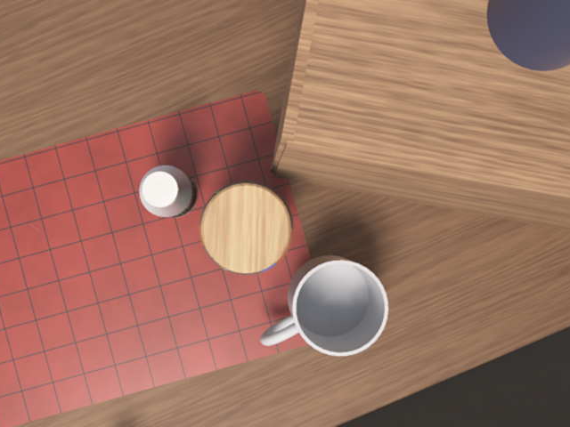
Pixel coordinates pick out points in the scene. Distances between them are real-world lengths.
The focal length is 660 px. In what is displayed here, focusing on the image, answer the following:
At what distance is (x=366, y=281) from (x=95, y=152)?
0.303 metres

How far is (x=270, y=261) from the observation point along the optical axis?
1.712 ft

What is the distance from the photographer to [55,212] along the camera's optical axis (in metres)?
0.656

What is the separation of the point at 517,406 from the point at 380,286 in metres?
0.795

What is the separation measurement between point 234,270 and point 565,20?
11.71 inches

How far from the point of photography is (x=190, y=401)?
0.661m

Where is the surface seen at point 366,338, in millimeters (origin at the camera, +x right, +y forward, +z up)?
(74, 601, -114)

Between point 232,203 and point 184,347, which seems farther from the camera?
point 184,347

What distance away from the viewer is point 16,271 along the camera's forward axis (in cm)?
65.3

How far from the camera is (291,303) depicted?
0.596 m

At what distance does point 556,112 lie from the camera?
40.5cm

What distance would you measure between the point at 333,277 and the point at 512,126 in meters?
0.299

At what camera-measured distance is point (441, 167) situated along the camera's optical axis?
1.317 ft

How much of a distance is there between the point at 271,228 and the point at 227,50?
235mm

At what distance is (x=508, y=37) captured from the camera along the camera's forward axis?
0.386 metres

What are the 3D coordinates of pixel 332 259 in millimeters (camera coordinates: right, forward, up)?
(44, 605, -42)

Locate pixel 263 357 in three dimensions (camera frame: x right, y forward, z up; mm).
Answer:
(-22, 665, -146)

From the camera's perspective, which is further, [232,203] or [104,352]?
[104,352]

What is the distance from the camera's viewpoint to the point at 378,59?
40.1 centimetres

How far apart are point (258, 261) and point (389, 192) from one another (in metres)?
0.156
